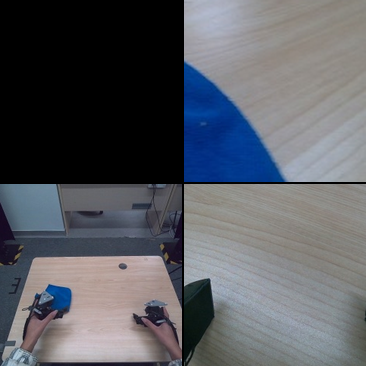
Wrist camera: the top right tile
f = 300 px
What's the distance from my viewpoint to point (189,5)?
0.275 m

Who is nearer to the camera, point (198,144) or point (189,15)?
point (198,144)

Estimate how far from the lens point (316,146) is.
0.195 m

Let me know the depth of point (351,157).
0.194 m

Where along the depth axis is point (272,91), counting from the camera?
0.219 m

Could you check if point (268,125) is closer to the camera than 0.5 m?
yes

